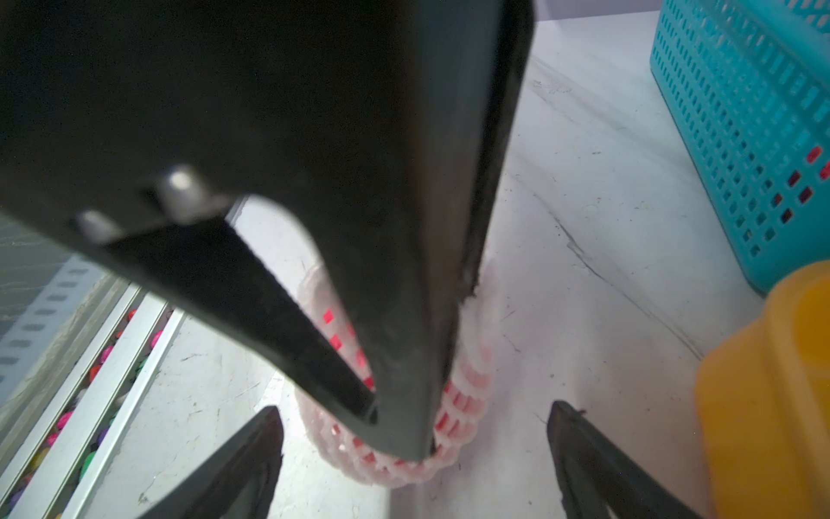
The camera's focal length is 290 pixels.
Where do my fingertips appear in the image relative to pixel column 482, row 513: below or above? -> above
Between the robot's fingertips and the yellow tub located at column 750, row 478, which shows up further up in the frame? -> the robot's fingertips
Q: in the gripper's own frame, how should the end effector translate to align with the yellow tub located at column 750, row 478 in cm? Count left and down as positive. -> (-12, 3)
